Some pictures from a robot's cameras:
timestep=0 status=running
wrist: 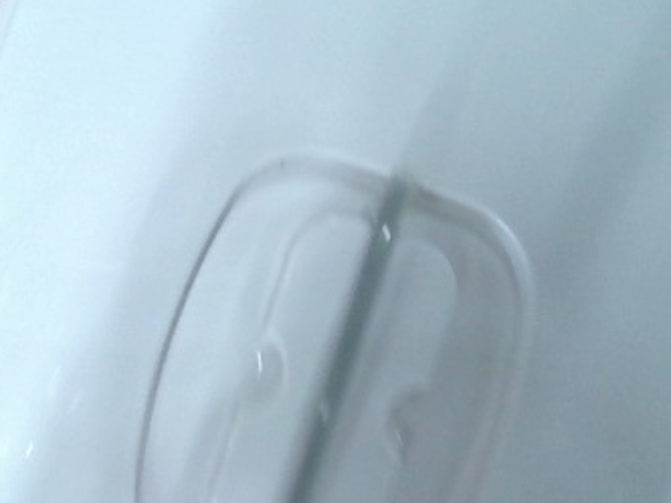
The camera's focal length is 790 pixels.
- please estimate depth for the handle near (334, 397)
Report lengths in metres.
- About 0.243 m.
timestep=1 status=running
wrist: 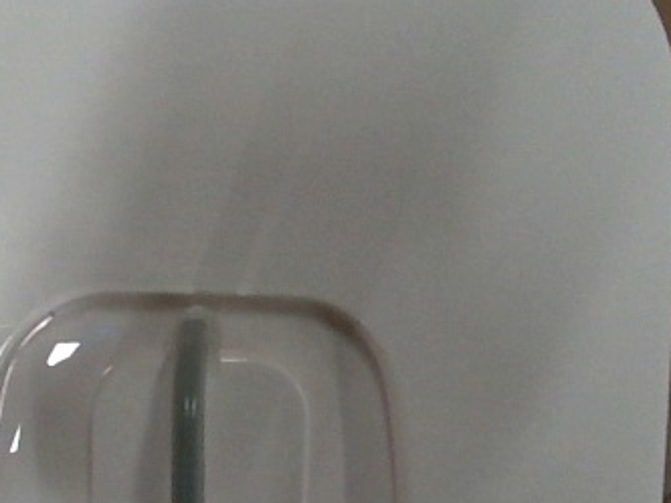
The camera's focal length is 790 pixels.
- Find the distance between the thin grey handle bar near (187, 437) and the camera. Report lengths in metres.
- About 0.158 m.
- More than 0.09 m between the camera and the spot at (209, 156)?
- Yes.
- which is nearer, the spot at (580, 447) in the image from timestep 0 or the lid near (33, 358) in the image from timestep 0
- The lid near (33, 358) in the image from timestep 0.
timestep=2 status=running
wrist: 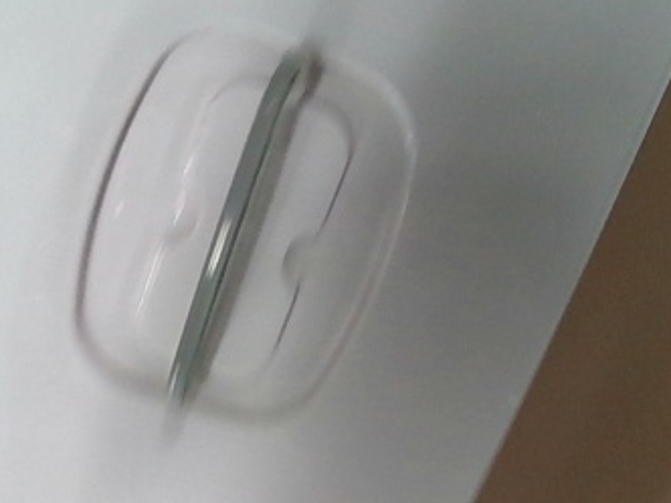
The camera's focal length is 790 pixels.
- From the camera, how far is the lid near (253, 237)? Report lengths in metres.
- About 0.279 m.
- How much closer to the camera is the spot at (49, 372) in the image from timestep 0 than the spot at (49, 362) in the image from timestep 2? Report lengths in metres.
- 0.042 m.
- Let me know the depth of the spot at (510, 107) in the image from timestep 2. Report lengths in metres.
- About 0.287 m.
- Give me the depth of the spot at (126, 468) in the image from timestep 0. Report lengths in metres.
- About 0.226 m.
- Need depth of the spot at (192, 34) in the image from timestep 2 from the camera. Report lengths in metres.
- About 0.273 m.
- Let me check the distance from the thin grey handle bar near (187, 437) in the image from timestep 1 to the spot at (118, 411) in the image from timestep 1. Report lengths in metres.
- About 0.037 m.
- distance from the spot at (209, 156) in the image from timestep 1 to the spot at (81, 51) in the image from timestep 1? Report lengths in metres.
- About 0.037 m.
